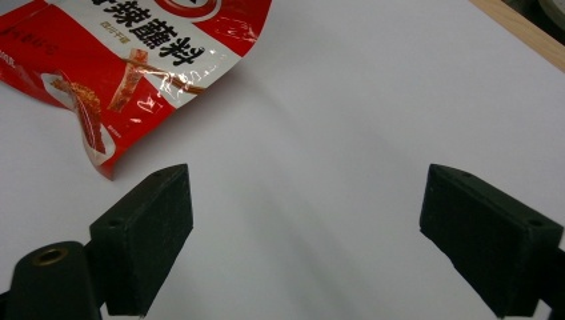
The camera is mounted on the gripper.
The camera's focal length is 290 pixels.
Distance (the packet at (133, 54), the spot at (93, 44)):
0.03 metres.
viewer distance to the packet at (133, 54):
0.19 metres.
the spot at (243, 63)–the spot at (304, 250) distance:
0.15 metres.
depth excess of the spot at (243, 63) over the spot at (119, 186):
0.06 metres.
